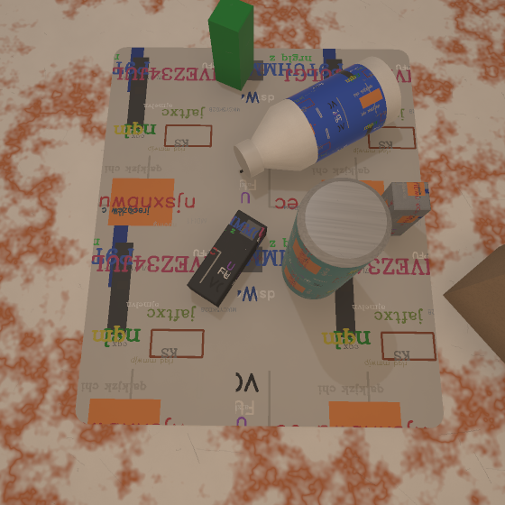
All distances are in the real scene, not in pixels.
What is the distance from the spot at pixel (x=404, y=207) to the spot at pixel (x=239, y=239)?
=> ~12.9cm
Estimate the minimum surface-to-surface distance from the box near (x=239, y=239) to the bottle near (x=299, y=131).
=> ~2.9cm
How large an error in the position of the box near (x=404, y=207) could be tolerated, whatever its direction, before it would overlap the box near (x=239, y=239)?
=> ~9.1cm
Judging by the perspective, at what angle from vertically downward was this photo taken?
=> ~14°
